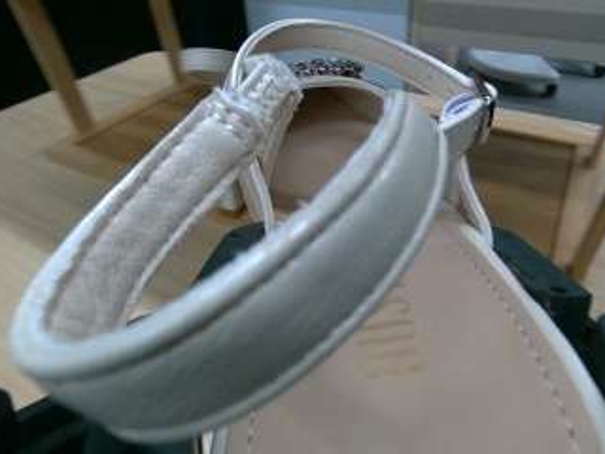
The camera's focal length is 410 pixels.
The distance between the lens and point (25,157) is 42.4 cm.
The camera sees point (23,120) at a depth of 49.8 cm.
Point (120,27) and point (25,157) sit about 84.6 cm from each other.
